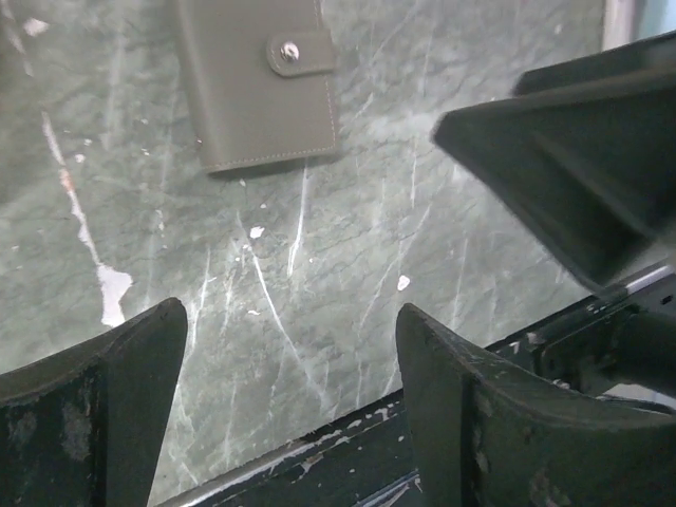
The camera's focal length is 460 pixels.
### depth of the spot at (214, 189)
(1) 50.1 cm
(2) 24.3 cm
2

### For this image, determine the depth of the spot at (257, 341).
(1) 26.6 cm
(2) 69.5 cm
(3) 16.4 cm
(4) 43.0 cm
1

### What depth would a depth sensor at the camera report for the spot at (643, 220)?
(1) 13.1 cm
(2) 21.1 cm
1

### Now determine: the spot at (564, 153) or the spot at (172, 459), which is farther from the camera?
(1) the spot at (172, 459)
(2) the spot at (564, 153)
1

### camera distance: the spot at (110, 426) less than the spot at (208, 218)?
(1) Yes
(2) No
1

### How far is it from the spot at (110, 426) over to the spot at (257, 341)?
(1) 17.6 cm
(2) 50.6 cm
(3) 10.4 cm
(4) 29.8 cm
1

